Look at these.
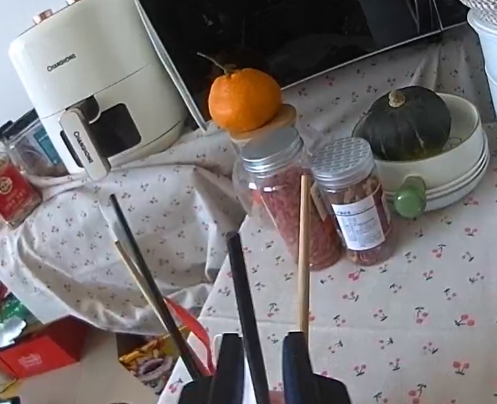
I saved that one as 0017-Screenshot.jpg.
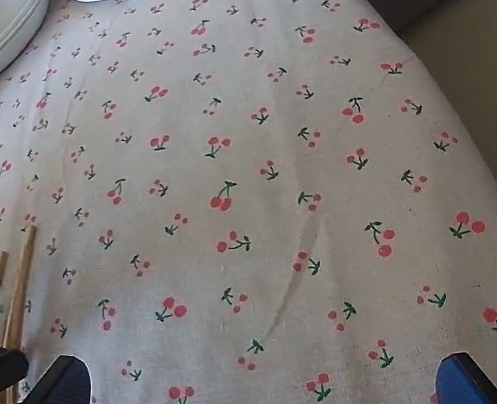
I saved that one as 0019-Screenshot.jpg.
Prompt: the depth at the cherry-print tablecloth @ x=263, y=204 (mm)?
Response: 215 millimeters.

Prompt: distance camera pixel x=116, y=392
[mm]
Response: 193 millimeters.

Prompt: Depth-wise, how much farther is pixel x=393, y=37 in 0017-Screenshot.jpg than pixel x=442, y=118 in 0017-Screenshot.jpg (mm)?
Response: 127 millimeters.

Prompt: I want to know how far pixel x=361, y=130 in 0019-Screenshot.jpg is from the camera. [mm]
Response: 216 millimeters.

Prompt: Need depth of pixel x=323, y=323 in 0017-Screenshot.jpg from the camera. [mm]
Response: 375 millimeters.

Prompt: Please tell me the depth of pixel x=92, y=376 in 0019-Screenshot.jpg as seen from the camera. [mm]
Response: 202 millimeters.

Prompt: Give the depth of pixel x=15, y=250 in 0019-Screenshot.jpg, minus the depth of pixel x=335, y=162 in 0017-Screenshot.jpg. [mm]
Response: -99 millimeters.

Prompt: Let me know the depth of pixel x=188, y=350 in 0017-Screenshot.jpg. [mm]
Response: 236 millimeters.

